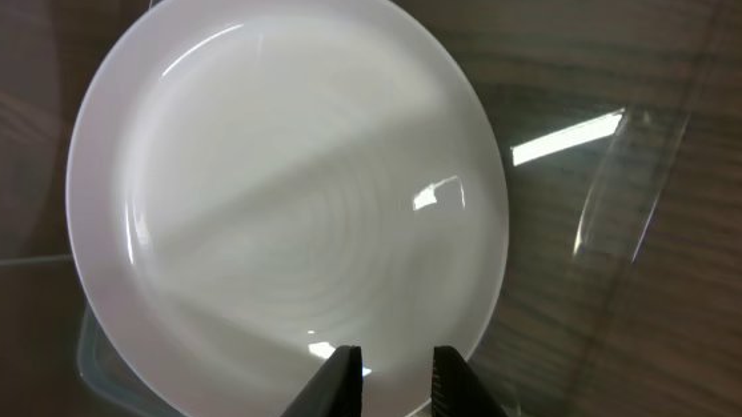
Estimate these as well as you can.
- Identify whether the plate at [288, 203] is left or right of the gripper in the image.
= left
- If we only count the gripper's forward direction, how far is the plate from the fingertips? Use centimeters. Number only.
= 10
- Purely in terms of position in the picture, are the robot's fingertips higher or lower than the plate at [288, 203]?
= lower
